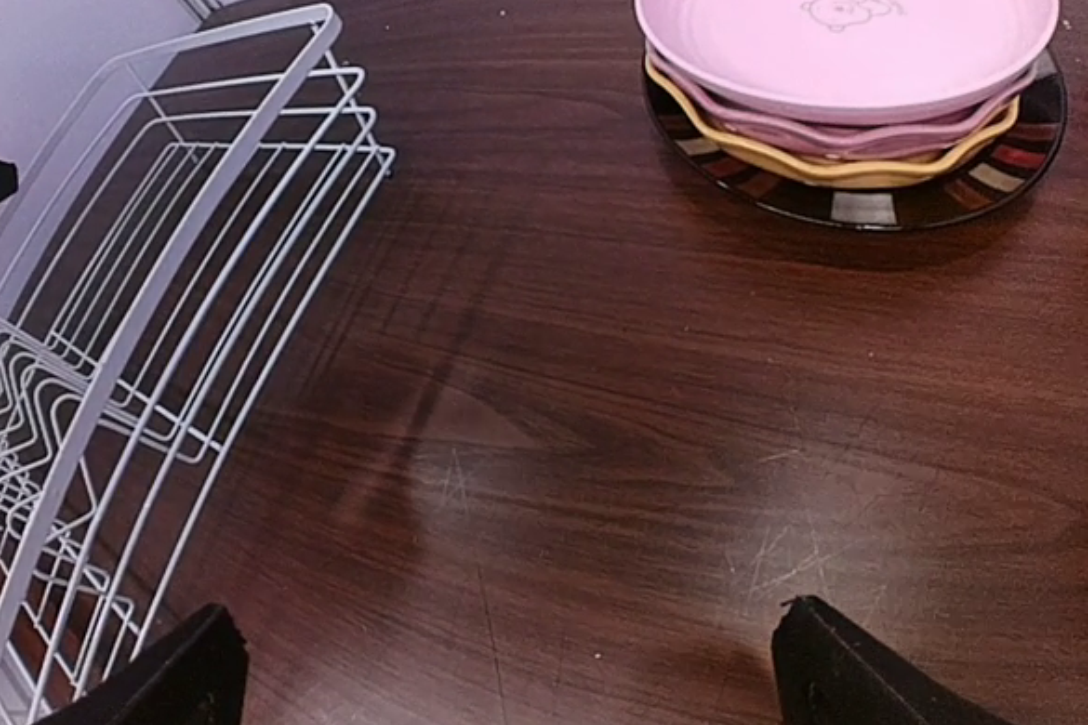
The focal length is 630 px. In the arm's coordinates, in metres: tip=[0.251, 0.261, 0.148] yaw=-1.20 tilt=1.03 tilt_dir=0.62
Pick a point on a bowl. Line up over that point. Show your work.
Bowl: pixel (854, 4)
Where the gripper would land: (661, 653)
Gap right in the picture ≈ 0.144 m
Gap up in the picture ≈ 0.247 m
Picture right, in the arm's axes = (cos(yaw), sin(yaw)) = (cos(-1.20), sin(-1.20)) = (0.362, -0.932)
Picture up, in the arm's axes = (-sin(yaw), cos(yaw)) = (0.932, 0.362)
Move = gap right × picture right + gap up × picture up = 0.144 × (0.362, -0.932) + 0.247 × (0.932, 0.362) = (0.282, -0.045) m
Target = tip + move = (0.251, 0.261) + (0.282, -0.045) = (0.533, 0.216) m
Distance to move = √(0.282² + (-0.045)²) = 0.286 m
Already lined up (within 0.02 m)? 0.286 ≥ 0.02, so no
